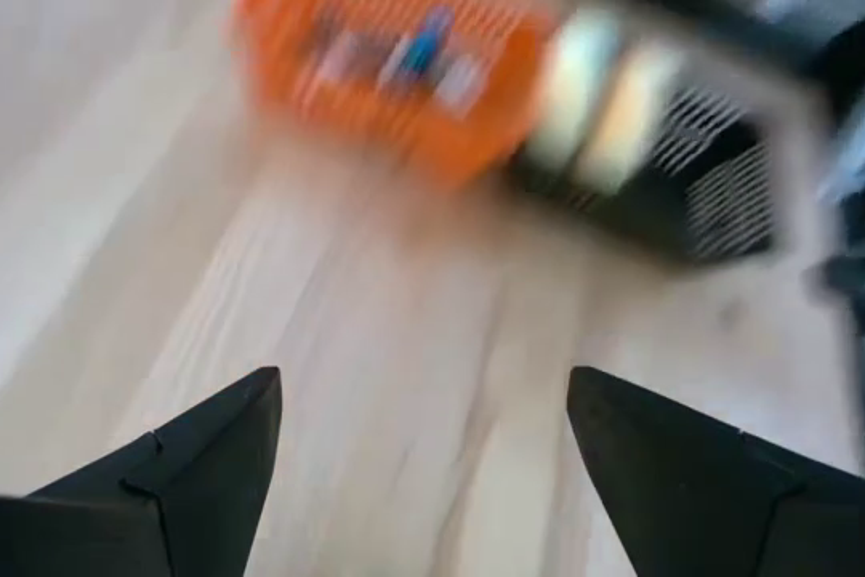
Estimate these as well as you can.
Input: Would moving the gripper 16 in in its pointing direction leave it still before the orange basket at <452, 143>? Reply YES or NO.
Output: NO.
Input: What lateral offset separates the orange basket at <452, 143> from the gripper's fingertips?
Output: 3.0 cm to the right.
